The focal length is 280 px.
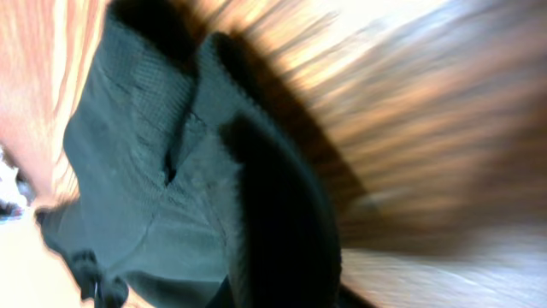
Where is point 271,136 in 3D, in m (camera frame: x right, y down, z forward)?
(0.000, -0.004, 0.064)

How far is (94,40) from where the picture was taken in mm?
96

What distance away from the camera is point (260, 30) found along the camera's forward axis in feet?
0.188

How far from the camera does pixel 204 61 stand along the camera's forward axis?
0.064m

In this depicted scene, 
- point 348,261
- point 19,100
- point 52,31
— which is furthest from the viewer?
point 19,100

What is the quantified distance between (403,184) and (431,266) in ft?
0.085

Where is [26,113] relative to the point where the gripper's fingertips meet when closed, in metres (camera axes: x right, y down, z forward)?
(-0.195, -0.066, 0.125)

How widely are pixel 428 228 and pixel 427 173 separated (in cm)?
1.6

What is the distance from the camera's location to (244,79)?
0.063m

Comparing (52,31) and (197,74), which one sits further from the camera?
(52,31)

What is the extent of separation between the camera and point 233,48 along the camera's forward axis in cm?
6.3

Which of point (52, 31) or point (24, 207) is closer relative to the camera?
point (52, 31)

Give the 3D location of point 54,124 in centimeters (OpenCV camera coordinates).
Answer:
(-15.2, -2.0, 19.2)

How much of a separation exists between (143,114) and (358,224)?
0.070 metres

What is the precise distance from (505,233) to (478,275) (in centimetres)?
1.5

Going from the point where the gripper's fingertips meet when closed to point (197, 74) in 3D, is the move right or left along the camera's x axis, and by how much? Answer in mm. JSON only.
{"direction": "left", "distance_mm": 18}

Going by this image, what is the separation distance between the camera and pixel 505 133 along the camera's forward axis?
0.141 feet

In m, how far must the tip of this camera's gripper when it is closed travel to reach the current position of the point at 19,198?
0.689

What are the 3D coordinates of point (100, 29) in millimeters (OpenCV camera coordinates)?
(-56, -40, 90)

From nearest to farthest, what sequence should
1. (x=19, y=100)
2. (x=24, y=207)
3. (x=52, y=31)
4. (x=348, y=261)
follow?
(x=348, y=261) → (x=52, y=31) → (x=19, y=100) → (x=24, y=207)

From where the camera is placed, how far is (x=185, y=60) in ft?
0.230

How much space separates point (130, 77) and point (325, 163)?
0.199ft

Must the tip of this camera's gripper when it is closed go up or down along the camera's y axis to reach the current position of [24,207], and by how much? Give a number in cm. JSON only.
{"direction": "down", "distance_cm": 8.1}

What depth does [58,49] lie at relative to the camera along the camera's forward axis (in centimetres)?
11.7

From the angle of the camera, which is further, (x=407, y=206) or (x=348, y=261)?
(x=348, y=261)

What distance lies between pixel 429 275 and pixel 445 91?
0.050 m

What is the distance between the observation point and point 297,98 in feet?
0.203
